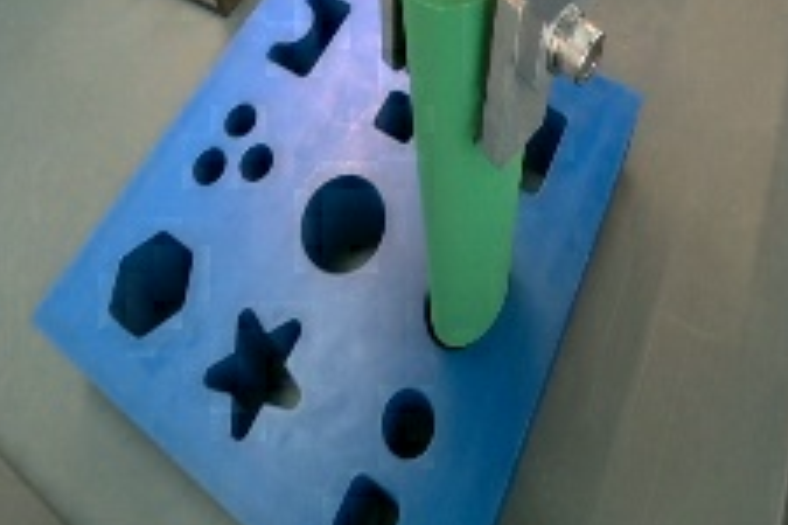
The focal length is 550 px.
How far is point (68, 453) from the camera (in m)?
0.290
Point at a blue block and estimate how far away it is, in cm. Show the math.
Position in the image: (264, 323)
Opposite edges: (121, 196), (544, 383)
Span in pixels = √((544 − 121)² + (383 − 196)²) = 462 px
Actual span ≈ 23.1 cm
Distance = focal length × actual span ÷ span in pixels = 550 × 23.1 ÷ 462 = 27.5 cm
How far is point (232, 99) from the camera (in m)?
0.316
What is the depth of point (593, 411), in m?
0.275
